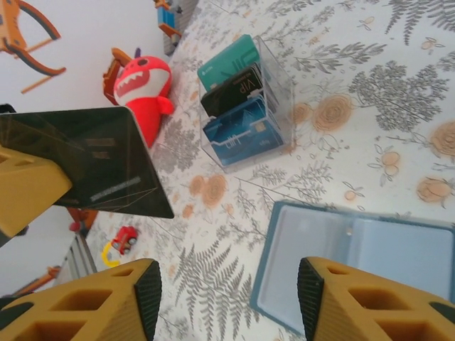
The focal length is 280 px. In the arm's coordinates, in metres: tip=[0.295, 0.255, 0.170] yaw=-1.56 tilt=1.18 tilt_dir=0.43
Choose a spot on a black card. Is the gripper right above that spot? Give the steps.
Black card: at (97, 145)
Where the gripper would land: (391, 304)
Gap right in the picture ≈ -0.032 m
Gap up in the picture ≈ 0.047 m
Picture right, in the arm's axes = (cos(yaw), sin(yaw)) = (cos(-1.56), sin(-1.56)) = (0.011, -1.000)
Picture up, in the arm's axes = (-sin(yaw), cos(yaw)) = (1.000, 0.011)
Move = gap right * picture right + gap up * picture up = -0.032 * (0.011, -1.000) + 0.047 * (1.000, 0.011) = (0.047, 0.033) m
Target = tip + move = (0.295, 0.255) + (0.047, 0.033) = (0.342, 0.288) m
Length of the move = sqrt(0.047^2 + 0.033^2) = 0.057 m
Lined up (within 0.02 m)? 0.057 >= 0.02, so no
